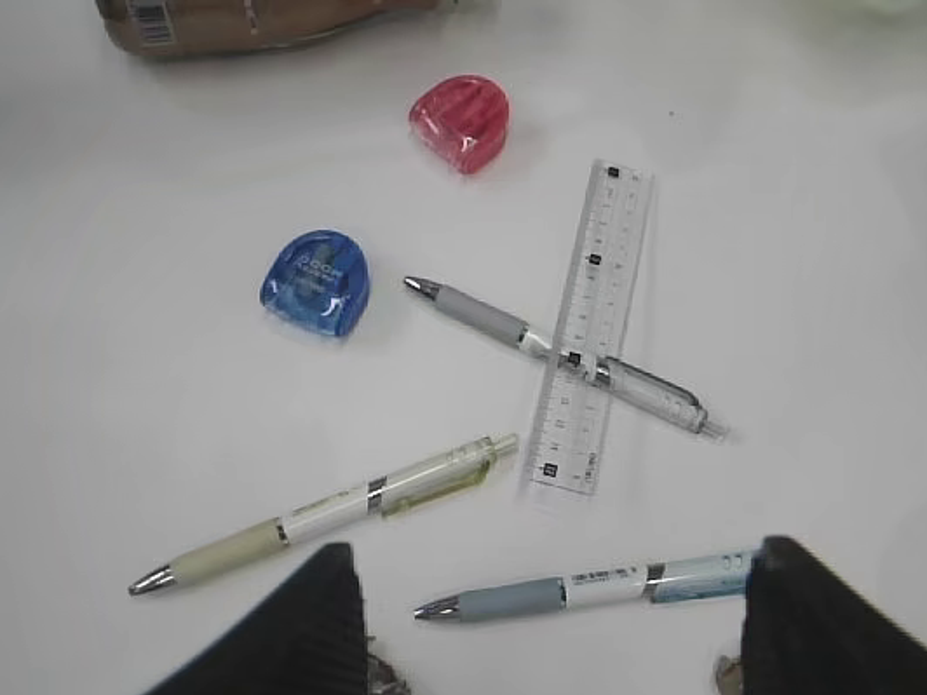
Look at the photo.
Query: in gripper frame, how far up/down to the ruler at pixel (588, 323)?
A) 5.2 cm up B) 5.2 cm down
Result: B
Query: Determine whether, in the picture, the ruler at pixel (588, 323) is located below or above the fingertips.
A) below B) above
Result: B
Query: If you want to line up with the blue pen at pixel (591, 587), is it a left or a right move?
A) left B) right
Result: B
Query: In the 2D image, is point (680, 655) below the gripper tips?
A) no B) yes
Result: B
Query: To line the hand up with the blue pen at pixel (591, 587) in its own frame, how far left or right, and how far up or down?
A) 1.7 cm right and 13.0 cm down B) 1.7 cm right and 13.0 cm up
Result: A
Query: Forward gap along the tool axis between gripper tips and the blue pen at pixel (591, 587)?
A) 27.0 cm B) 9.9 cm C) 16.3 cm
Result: C
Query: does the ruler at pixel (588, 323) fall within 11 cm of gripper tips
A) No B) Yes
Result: A
